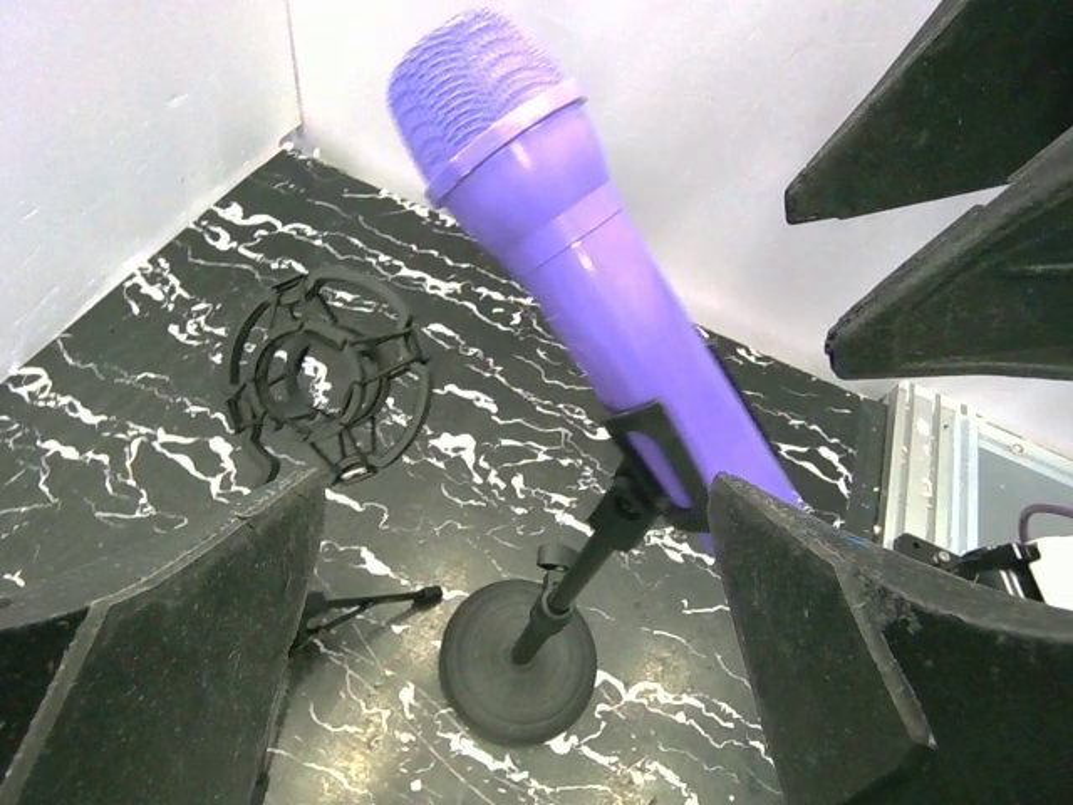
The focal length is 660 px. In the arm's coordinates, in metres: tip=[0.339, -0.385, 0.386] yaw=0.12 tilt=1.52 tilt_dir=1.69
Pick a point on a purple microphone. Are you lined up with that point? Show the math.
Purple microphone: at (497, 129)
Going straight down, the gripper lands at: (427, 755)
Gap right in the image ≈ -0.012 m (measured parallel to the ground, though from here the point appears right of the landing spot)
Gap up in the image ≈ 0.072 m
Image right, in the arm's axes = (cos(yaw), sin(yaw)) = (cos(0.12), sin(0.12)) = (0.993, 0.120)
Image up, in the arm's axes = (-sin(yaw), cos(yaw)) = (-0.120, 0.993)
Move = gap right × image right + gap up × image up = -0.012 × (0.993, 0.120) + 0.072 × (-0.120, 0.993) = (-0.021, 0.070) m
Goal = tip + move = (0.339, -0.385) + (-0.021, 0.070) = (0.318, -0.315) m
Distance to move = √((-0.021)² + 0.070²) = 0.073 m
Lined up (within 0.02 m)? 0.073 ≥ 0.02, so no
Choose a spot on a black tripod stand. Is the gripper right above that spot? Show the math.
Black tripod stand: at (520, 649)
Going straight down, the gripper lands at: (427, 755)
Gap right in the image ≈ 0.054 m
Gap up in the image ≈ 0.059 m
Image right, in the arm's axes = (cos(yaw), sin(yaw)) = (cos(0.12), sin(0.12)) = (0.993, 0.120)
Image up, in the arm's axes = (-sin(yaw), cos(yaw)) = (-0.120, 0.993)
Move = gap right × image right + gap up × image up = 0.054 × (0.993, 0.120) + 0.059 × (-0.120, 0.993) = (0.047, 0.065) m
Goal = tip + move = (0.339, -0.385) + (0.047, 0.065) = (0.386, -0.320) m
Distance to move = √(0.047² + 0.065²) = 0.080 m
Lined up (within 0.02 m)? 0.080 ≥ 0.02, so no
